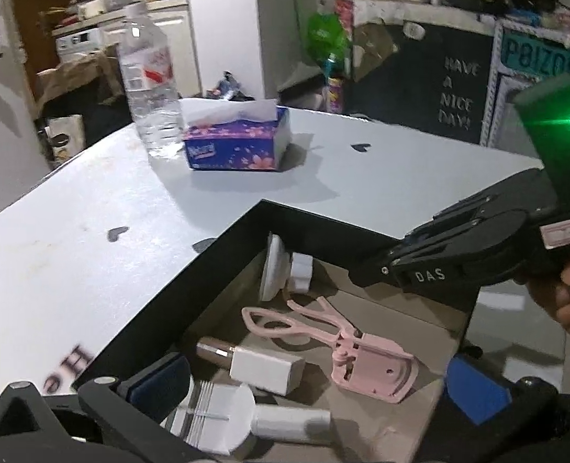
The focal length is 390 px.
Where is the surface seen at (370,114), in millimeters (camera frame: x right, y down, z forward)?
(369, -525, 1655)

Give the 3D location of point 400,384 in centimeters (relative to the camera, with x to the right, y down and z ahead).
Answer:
(7.2, 9.5, 22.5)

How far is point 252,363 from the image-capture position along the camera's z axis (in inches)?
8.86

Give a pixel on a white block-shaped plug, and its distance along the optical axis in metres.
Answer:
(267, 365), 0.221 metres

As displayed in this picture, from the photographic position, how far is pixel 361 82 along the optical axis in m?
1.596

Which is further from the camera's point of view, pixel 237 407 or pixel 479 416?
pixel 237 407

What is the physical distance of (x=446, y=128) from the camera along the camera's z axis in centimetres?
146.0

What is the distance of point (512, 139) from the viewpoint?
4.189 feet

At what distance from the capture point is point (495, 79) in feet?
3.951

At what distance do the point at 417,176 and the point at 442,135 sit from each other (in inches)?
47.48

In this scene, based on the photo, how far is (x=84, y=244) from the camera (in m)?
0.393

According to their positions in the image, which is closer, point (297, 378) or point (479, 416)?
point (479, 416)

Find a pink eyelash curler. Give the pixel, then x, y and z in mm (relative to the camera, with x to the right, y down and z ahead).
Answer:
[361, 355], at (47, 76, 227)

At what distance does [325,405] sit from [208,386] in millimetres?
76

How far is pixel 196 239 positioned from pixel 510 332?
0.295 metres

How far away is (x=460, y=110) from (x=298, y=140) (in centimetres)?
113.5

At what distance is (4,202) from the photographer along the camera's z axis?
938mm

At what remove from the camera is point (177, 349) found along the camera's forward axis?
0.249 m
